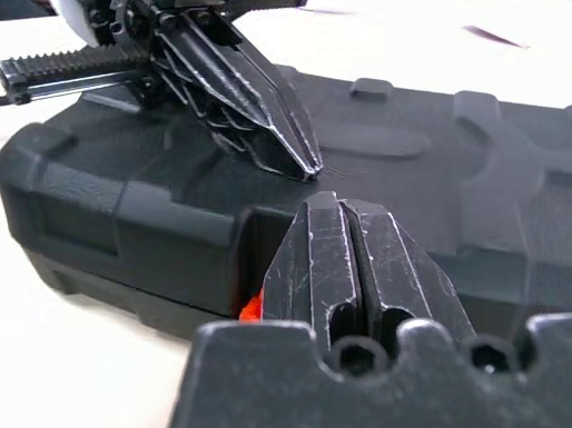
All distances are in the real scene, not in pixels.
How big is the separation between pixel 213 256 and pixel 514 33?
1.888ft

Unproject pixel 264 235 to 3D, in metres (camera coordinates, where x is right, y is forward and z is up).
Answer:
(-0.006, 0.132, -0.006)

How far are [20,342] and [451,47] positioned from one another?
49.7 cm

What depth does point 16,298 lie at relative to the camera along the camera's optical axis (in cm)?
17.5

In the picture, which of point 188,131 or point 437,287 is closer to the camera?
point 437,287

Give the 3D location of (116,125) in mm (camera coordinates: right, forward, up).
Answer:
(-64, 169, 34)

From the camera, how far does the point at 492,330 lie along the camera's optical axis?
0.115 metres

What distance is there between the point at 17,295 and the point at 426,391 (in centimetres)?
17.9

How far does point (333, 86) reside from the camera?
0.215m

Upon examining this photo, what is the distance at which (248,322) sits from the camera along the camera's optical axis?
0.055 m

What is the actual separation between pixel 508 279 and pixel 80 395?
0.134 meters

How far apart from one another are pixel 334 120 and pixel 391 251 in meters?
0.121

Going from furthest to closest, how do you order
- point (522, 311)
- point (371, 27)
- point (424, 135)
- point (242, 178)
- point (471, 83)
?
point (371, 27), point (471, 83), point (424, 135), point (242, 178), point (522, 311)

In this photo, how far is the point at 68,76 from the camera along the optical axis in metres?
0.145

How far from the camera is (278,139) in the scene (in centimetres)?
13.9

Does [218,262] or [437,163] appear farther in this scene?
[437,163]

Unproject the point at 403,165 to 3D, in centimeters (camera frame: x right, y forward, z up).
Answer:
(4.3, 15.6, 1.8)

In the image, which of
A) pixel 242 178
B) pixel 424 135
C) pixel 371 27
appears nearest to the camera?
pixel 242 178

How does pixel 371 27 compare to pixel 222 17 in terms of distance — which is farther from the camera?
pixel 371 27

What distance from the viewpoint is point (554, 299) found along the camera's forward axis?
0.111 meters

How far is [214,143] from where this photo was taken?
0.523 feet

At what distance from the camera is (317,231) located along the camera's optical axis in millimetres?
77

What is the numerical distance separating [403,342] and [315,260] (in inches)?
0.88
